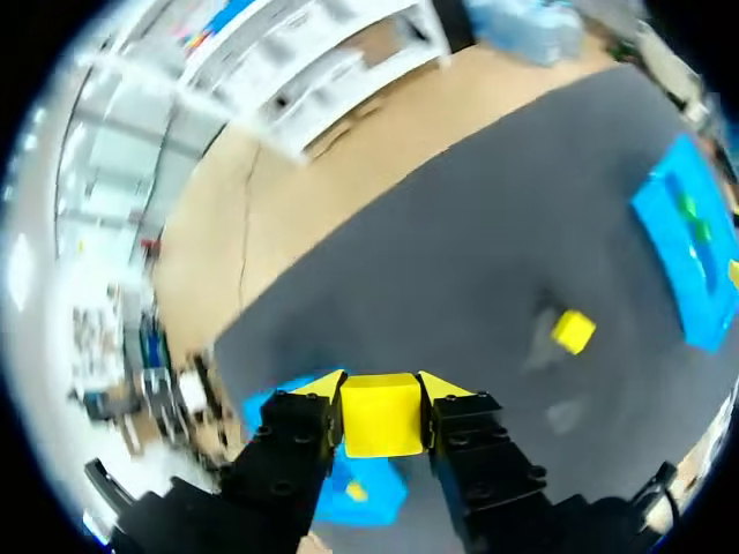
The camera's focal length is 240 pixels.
Q1. Which sits further from the lens, the spot at (427,364) or the spot at (284,246)?
A1. the spot at (284,246)

Q2. Could you tell me how far apart the spot at (427,364) and the spot at (284,246) really are?
A2. 1.3 meters

Q3. please estimate depth for the spot at (195,426)
A3. 1.8 meters

Q4. Distance between the spot at (360,201) and the spot at (209,372) please
A4. 1.8 meters

Q5. For this image, determine the depth of the spot at (216,317).
A5. 1.6 meters

